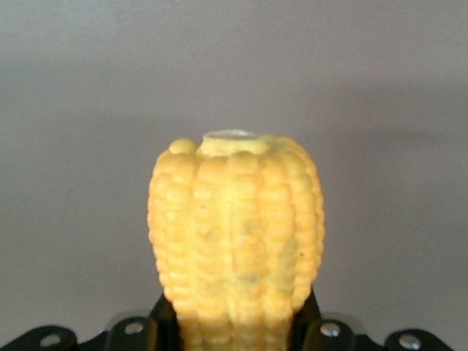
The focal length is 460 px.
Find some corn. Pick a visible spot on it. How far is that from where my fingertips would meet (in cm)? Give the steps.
Where the fingertips would meet: at (245, 294), depth: about 16.4 cm
Corn: at (234, 203), depth: about 10.9 cm
Forward = object depth - fingertip depth = 10.9 - 16.4 = -5.5 cm
Right of the fingertips: about 0.1 cm
Down from the fingertips: about -4.2 cm
Straight-line distance = sqrt(forward^2 + right^2 + down^2) = sqrt((-5.5)^2 + 0.1^2 + (-4.2)^2) = 6.9 cm
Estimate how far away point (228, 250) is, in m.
0.111
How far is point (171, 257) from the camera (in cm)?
11.6
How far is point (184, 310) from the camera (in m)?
0.119
